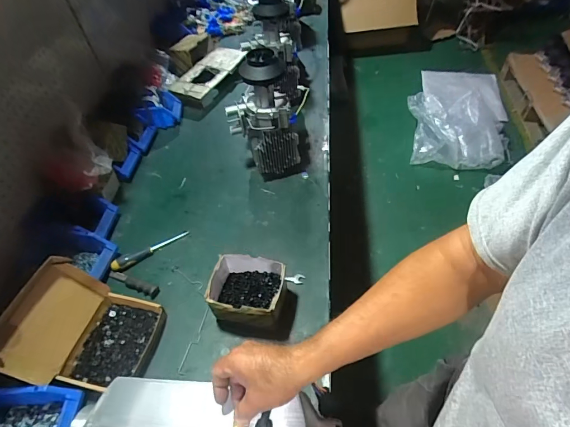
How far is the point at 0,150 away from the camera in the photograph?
2.761ft

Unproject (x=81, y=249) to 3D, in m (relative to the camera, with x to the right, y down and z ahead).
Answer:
(-0.513, 0.091, 0.927)

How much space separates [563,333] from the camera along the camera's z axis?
0.20 m

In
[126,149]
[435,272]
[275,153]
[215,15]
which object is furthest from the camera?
[215,15]

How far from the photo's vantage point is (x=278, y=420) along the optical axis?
48.2cm

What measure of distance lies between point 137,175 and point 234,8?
3.570ft

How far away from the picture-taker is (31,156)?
882mm

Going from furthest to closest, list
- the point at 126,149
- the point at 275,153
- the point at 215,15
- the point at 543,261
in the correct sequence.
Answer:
1. the point at 215,15
2. the point at 126,149
3. the point at 275,153
4. the point at 543,261

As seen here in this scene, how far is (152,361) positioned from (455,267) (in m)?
0.60

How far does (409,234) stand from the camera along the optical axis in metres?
1.75

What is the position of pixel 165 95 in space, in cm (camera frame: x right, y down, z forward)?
(-41.6, -41.0, 126.7)

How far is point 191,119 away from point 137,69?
28.5 cm

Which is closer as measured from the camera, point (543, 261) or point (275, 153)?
point (543, 261)

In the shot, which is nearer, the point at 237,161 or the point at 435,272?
the point at 435,272

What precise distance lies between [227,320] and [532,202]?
2.049ft

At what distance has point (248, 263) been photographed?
2.550 feet

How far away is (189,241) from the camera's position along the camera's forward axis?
2.997ft

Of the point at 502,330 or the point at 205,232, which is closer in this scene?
the point at 502,330

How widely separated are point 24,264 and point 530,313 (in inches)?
39.09

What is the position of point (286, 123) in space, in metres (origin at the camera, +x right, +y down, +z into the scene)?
(0.004, -0.226, 0.911)

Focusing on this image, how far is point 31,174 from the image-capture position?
0.88m

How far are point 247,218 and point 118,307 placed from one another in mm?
359

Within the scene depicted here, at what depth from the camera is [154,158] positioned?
45.13 inches
